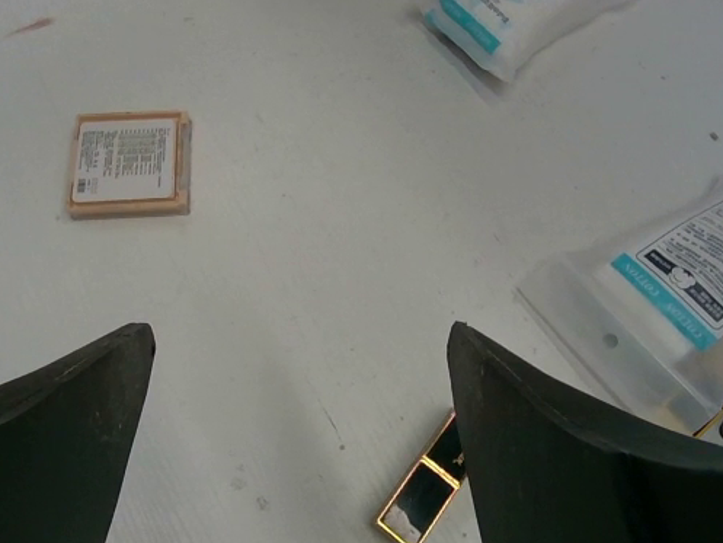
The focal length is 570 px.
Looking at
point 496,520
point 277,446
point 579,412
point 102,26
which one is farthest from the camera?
point 102,26

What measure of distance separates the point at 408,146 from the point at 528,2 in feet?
0.414

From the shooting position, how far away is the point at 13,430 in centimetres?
8.0

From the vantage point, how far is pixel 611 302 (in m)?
0.312

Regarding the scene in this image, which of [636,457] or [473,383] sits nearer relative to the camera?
[636,457]

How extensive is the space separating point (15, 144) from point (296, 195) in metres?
0.182

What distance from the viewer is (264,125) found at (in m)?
0.370

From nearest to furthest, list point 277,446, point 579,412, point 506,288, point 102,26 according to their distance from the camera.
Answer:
point 579,412
point 277,446
point 506,288
point 102,26

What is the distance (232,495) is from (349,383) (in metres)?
0.082

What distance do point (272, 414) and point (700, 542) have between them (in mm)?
256

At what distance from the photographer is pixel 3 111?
35.5 centimetres

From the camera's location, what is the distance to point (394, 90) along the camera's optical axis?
39.3 cm

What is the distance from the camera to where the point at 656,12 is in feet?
1.474

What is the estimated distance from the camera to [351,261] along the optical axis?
336mm

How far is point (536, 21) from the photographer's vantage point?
1.258ft

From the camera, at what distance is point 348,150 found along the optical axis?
0.368m

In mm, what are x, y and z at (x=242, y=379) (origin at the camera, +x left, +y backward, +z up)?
(64, -301, -58)

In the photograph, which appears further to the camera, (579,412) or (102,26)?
(102,26)

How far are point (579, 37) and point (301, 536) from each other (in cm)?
39.0

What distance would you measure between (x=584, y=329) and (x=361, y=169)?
16.3cm

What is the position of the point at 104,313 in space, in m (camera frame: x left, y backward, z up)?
(0.143, -0.307, -0.024)

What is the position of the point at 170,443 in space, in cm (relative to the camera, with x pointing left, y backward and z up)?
(9.7, -28.3, -8.8)
